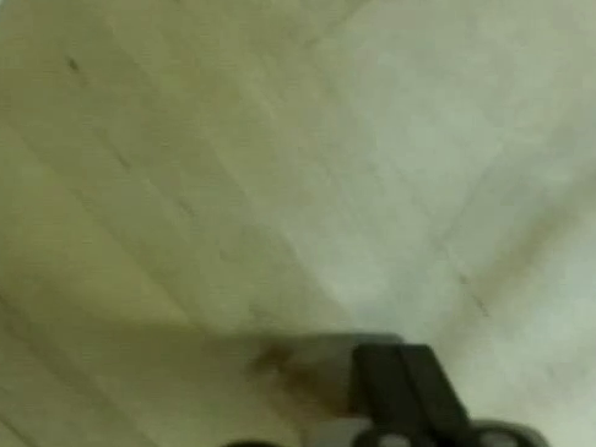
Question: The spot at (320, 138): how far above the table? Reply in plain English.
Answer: The spot at (320, 138) is 0.0 centimetres above the table.

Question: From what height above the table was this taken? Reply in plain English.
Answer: The camera is 15.6 centimetres above the table.

